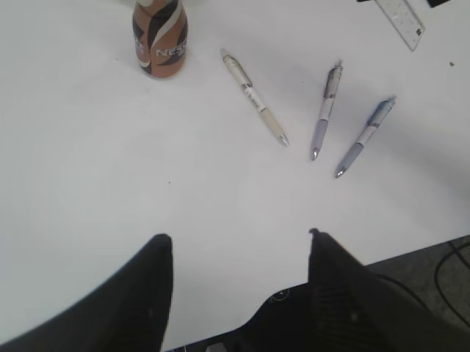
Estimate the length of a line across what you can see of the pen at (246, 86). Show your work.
Actual size ≈ 15.1 cm
Endpoints: (222, 49), (287, 146)
Apparent size = √((287 - 222)² + (146 - 49)²) = 117 px
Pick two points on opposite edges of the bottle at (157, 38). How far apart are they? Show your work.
Actual size ≈ 5.3 cm
Endpoints: (134, 38), (186, 38)
Apparent size = 186 - 134 = 52 px
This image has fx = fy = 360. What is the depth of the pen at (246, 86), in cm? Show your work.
Distance = focal length × actual size / apparent size = 360 × 15.1 / 117 = 46.5 cm
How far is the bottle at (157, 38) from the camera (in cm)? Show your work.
Distance = focal length × actual size / apparent size = 360 × 5.3 / 52 = 36.7 cm
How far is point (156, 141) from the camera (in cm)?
42.3
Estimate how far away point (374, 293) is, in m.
0.08
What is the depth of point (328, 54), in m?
0.49
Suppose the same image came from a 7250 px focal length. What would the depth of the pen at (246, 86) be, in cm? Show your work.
Distance = focal length × actual size / apparent size = 7250 × 15.1 / 117 = 935.7 cm
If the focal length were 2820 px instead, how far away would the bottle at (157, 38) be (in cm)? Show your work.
Distance = focal length × actual size / apparent size = 2820 × 5.3 / 52 = 287.4 cm
